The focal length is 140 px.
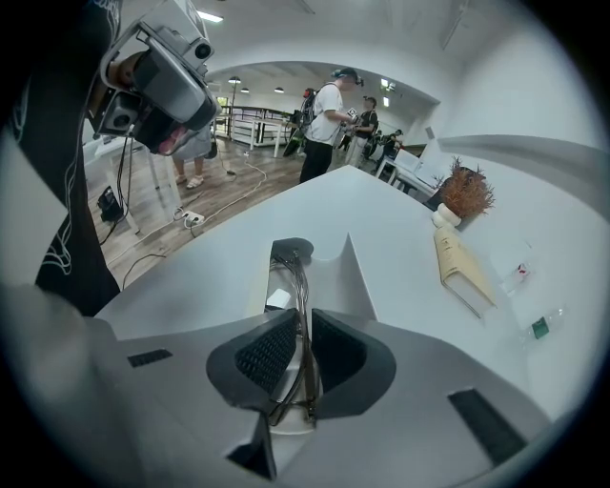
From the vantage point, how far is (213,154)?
58.37 inches

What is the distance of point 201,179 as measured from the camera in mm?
1522

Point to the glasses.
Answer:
[297,285]

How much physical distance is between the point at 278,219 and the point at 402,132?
5.497m

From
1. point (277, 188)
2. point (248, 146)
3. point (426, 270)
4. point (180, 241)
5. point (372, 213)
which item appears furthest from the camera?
point (248, 146)

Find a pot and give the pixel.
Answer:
(467, 192)

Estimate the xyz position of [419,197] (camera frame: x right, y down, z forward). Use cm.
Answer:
(131.3, -48.7, 134.5)

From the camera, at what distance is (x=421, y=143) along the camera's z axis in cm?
229.6

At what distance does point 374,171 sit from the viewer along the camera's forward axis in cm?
382.1

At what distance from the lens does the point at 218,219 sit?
1.219 meters

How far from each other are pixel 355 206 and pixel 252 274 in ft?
0.923

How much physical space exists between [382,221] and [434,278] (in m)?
0.167

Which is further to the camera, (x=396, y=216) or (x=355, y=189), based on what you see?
(x=355, y=189)

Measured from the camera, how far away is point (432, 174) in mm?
1379

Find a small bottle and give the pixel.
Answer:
[540,327]

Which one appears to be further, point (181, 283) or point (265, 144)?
point (265, 144)

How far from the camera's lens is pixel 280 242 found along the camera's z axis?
0.159 m

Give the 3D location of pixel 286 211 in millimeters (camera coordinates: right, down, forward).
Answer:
(-31, -51, 245)

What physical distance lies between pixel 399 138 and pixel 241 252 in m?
5.555

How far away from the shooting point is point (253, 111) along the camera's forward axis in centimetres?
283.9
